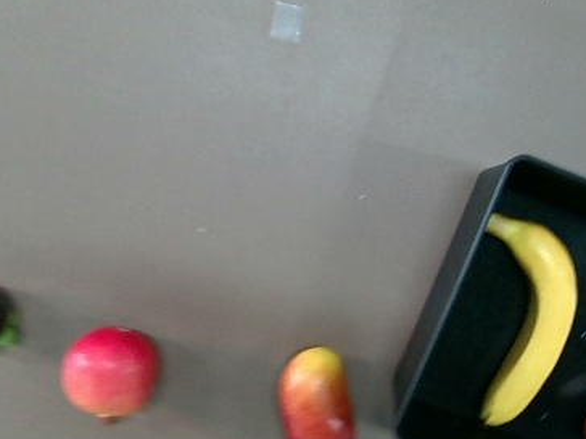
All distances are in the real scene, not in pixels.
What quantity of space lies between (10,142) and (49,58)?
8.1 cm

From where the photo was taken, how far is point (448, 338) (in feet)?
1.86

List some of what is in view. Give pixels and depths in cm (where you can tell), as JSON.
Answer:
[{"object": "box", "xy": [445, 322]}, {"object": "banana", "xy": [536, 312], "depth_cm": 52.7}]

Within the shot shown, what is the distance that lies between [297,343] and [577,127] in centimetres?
31.1

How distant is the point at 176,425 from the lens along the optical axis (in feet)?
1.91

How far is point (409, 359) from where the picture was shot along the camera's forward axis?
0.54m

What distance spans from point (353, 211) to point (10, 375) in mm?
358

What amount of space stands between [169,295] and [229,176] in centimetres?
12.2

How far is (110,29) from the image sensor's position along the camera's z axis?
0.55m

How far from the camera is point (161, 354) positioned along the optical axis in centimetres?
57.5

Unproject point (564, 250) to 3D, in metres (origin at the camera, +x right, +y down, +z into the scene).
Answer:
(0.232, 0.027, 0.530)

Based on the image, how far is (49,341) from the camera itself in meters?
0.58

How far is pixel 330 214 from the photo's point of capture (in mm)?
558

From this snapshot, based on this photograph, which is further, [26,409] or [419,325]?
[26,409]

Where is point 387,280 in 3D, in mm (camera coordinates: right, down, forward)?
(85, 56, 563)

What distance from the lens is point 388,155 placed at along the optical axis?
0.55 m
